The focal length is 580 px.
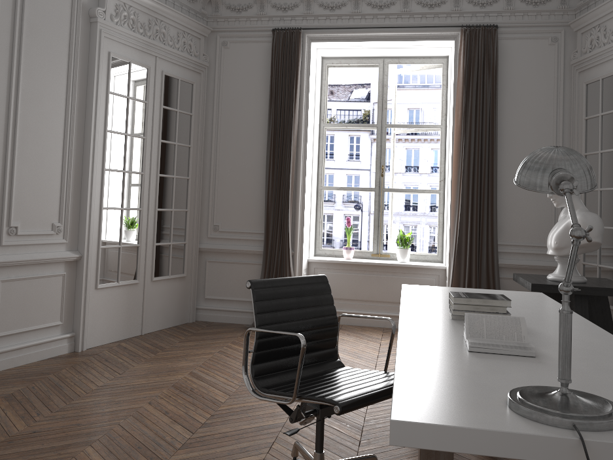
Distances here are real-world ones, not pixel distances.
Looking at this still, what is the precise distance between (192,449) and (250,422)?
0.48 meters

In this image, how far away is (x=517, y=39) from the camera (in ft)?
18.5

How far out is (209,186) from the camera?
624 cm

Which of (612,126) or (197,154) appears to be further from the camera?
(197,154)

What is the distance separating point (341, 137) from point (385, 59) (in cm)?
300

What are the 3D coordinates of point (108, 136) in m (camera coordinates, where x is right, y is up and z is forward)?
(-1.71, 0.81, 4.94)

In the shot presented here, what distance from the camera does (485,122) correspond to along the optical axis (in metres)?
5.59

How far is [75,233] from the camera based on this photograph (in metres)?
4.76

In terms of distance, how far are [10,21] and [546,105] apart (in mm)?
4770

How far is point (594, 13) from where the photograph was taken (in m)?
5.05

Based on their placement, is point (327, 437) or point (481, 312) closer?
point (481, 312)

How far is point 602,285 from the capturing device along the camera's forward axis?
4.36 m

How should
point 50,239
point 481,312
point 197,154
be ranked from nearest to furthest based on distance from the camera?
1. point 481,312
2. point 50,239
3. point 197,154

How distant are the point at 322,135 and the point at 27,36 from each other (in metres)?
3.37

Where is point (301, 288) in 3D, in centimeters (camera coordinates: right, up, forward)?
(-2, -26, 265)

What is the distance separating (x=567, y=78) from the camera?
557cm

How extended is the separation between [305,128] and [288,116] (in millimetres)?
221

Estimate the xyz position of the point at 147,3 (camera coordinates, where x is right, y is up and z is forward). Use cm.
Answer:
(-147, 208, 518)

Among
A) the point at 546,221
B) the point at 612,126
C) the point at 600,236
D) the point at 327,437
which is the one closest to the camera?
the point at 327,437

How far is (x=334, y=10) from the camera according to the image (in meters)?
5.92

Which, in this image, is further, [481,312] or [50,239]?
[50,239]

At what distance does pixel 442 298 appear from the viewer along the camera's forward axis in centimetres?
337

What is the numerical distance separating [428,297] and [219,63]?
12.9 feet
